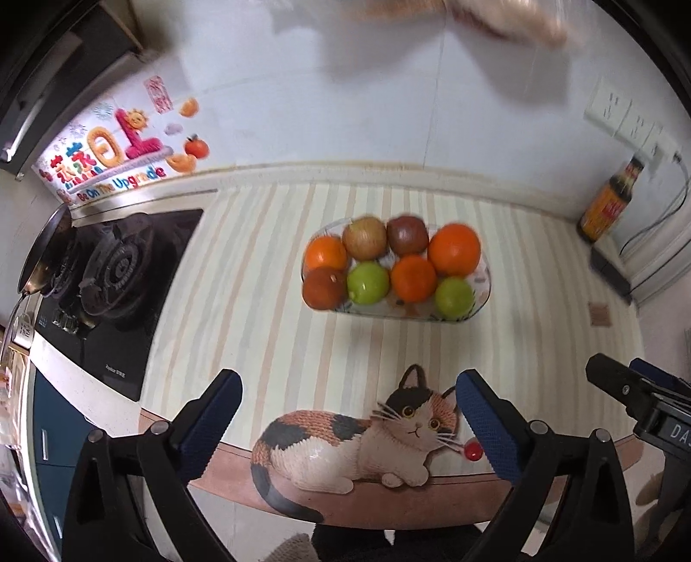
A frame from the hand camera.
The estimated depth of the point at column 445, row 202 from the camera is forty-six centimetres.
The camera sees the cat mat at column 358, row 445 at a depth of thirty centimetres.
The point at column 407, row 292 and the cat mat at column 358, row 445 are twenty-one centimetres apart.
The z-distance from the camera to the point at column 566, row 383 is thirty centimetres.
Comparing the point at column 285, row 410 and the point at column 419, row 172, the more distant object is the point at column 419, row 172.
